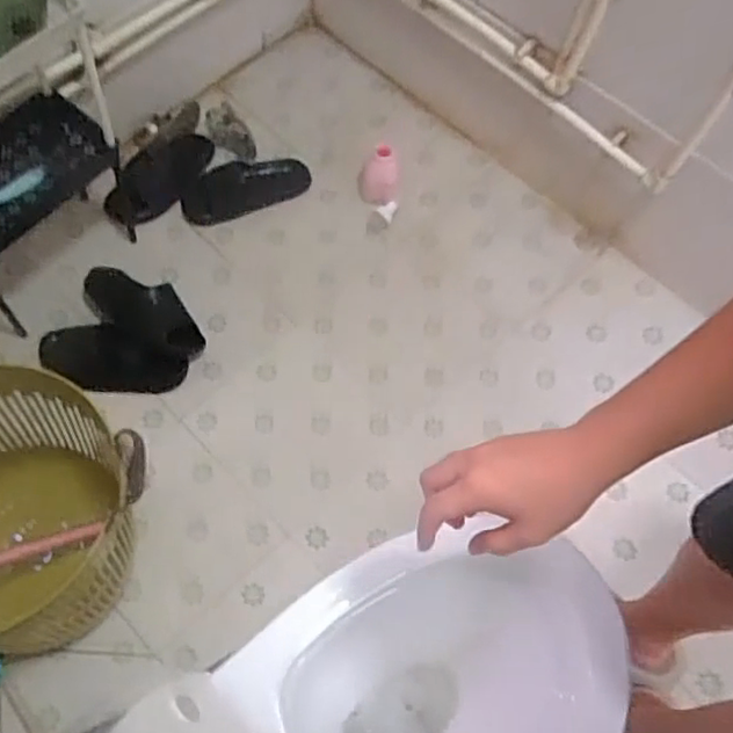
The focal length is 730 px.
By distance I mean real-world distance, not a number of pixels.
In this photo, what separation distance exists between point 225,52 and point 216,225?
0.42 m

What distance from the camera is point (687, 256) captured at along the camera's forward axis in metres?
1.43

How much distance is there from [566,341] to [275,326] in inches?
21.33

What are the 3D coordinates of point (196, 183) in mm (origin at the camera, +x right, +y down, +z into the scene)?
(-352, -372, 1506)

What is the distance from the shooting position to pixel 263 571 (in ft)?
3.91

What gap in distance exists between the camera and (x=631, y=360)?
143.2 cm

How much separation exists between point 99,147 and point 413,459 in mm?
769

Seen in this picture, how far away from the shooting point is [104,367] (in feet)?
4.43

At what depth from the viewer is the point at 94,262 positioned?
54.92 inches

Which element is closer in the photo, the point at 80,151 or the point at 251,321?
the point at 80,151

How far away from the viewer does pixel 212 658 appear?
1.12 m

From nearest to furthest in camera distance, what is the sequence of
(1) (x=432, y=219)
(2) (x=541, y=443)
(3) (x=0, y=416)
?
(2) (x=541, y=443), (3) (x=0, y=416), (1) (x=432, y=219)

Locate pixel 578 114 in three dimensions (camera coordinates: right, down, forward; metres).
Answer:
(0.347, -0.420, 1.331)

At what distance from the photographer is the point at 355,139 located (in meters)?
1.63

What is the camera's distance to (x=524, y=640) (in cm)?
97.3

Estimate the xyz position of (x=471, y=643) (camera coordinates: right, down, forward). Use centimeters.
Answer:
(13.6, 36.7, 97.0)

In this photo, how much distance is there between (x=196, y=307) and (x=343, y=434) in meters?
0.37

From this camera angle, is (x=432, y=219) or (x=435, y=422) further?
(x=432, y=219)

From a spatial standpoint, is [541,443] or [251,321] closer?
[541,443]

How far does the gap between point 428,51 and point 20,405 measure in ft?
3.90

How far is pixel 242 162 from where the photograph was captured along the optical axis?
5.031ft

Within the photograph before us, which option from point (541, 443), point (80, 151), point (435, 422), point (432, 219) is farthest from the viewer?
point (432, 219)

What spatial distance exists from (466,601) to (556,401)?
537 mm
